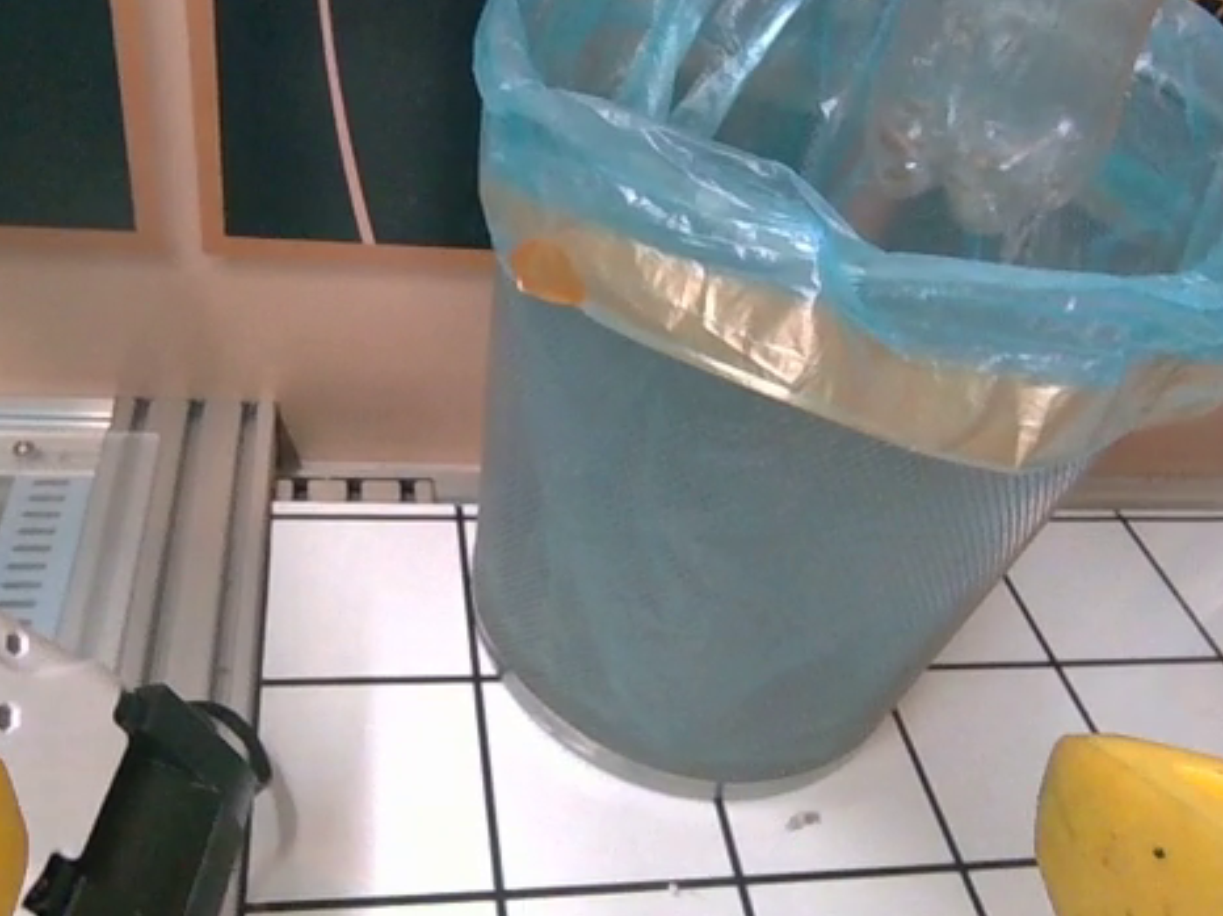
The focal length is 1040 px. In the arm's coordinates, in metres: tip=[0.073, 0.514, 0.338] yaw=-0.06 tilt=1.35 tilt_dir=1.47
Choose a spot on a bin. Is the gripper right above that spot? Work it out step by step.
Bin: pixel (791, 539)
Going straight down, the gripper lands: below the image
Offset right in the image ≈ 0.107 m
Offset up in the image ≈ 0.175 m
Image right, in the arm's axes = (cos(yaw), sin(yaw)) = (cos(-0.06), sin(-0.06)) = (0.998, -0.060)
Image up, in the arm's axes = (-sin(yaw), cos(yaw)) = (0.060, 0.998)
Move = offset right × image right + offset up × image up = 0.107 × (0.998, -0.060) + 0.175 × (0.060, 0.998) = (0.117, 0.168) m
Goal = tip + move = (0.073, 0.514) + (0.117, 0.168) = (0.190, 0.682) m
Length of the move = √(0.117² + 0.168²) = 0.205 m
Lined up (within 0.02 m)? 0.205 ≥ 0.02, so no
